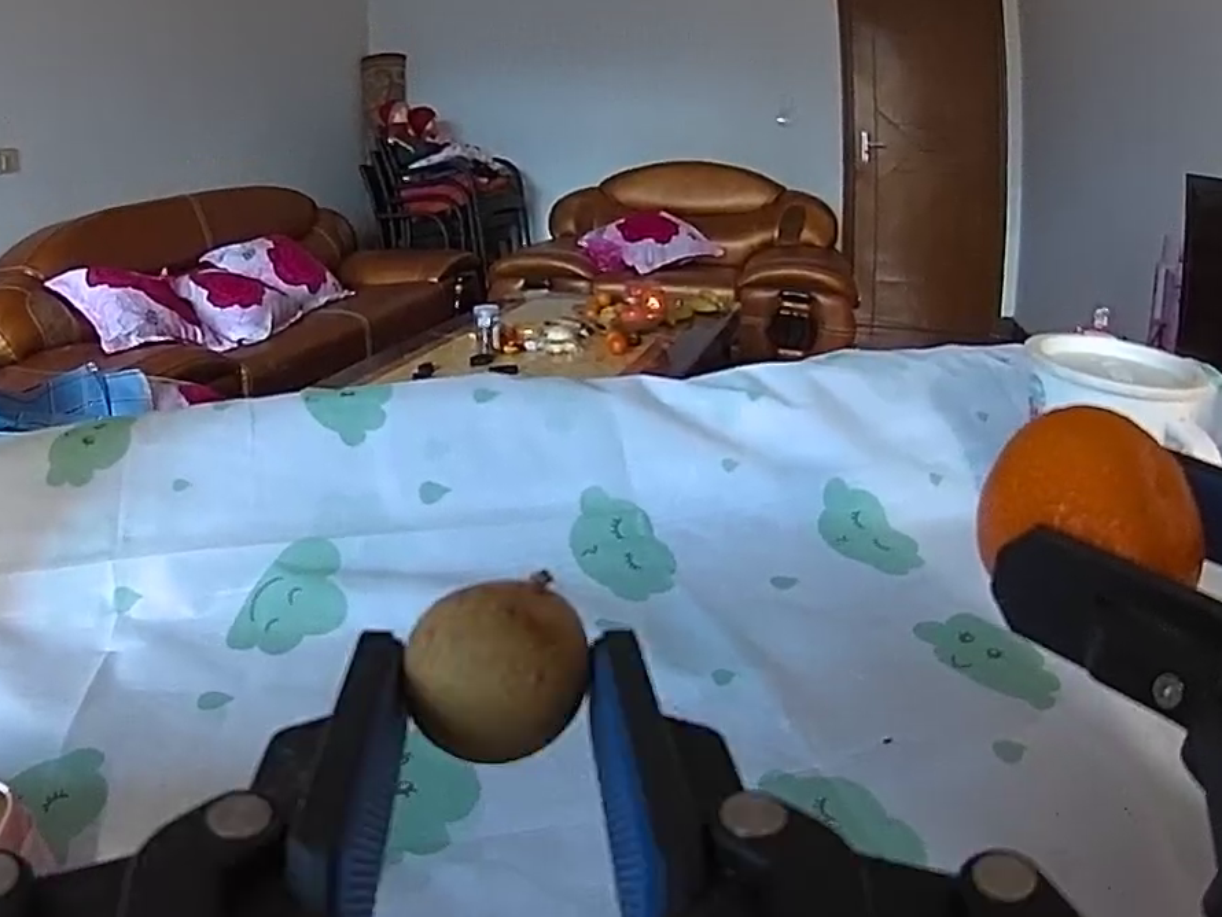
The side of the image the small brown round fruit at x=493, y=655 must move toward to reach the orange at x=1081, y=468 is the right.
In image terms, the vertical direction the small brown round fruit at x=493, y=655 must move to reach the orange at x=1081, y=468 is up.
